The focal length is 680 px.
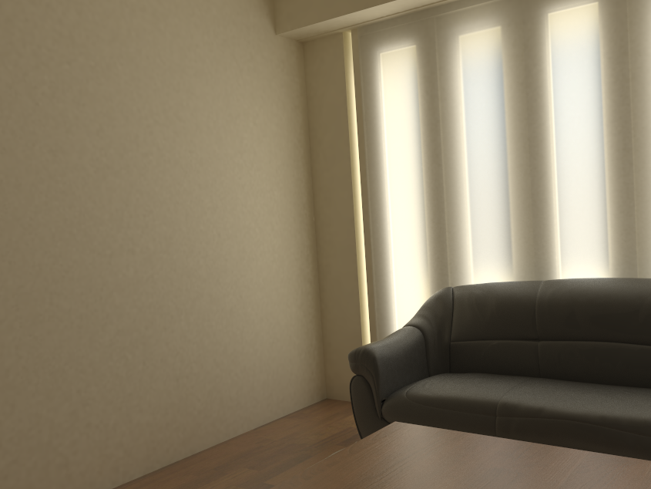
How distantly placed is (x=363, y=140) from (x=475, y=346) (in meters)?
1.65

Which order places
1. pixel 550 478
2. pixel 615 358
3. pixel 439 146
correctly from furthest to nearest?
pixel 439 146 > pixel 615 358 > pixel 550 478

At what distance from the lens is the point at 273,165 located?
15.2 feet

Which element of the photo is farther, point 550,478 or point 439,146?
point 439,146

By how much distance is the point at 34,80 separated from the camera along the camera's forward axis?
3237mm

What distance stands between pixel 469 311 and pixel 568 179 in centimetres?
92

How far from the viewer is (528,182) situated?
402 centimetres

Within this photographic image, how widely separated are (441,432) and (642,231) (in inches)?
70.3

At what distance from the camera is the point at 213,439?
4111 mm

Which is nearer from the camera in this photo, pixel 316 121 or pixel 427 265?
pixel 427 265

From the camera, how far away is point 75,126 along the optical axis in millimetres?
3409

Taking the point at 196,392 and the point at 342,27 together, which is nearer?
the point at 196,392

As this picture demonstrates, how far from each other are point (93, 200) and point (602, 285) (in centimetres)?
264

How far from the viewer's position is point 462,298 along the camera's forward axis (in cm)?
397

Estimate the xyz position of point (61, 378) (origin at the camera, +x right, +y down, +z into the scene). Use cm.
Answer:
(-130, 66, 330)

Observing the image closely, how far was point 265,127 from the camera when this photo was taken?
458cm

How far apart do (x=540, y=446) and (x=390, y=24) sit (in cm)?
299

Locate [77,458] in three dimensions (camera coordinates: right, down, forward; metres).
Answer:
(-1.24, 1.07, 3.36)

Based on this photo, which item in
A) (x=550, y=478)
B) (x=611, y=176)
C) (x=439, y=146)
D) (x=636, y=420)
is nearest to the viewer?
(x=550, y=478)

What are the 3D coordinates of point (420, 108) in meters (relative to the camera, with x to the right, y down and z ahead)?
(0.60, -0.87, 4.40)

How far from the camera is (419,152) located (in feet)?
14.5

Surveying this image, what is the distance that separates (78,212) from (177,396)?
121 cm

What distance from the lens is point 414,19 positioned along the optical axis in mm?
4382
